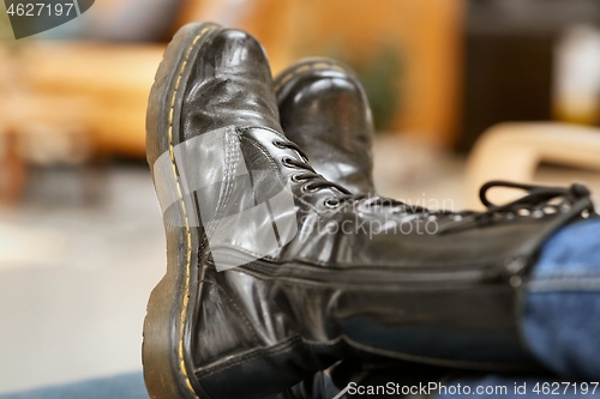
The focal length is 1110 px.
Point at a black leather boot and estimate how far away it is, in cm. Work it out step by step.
Position in the image: (329, 120)
Endpoints: (299, 62), (365, 193)
Size in the image = √((365 - 299)² + (193 - 62)²) = 147 px
True size ≈ 11.0 cm
Distance from the camera = focal length × true size / size in the image = 1110 × 11.0 / 147 = 83.1 cm
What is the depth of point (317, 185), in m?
0.636
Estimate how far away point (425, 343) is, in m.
0.535
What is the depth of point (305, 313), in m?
0.581
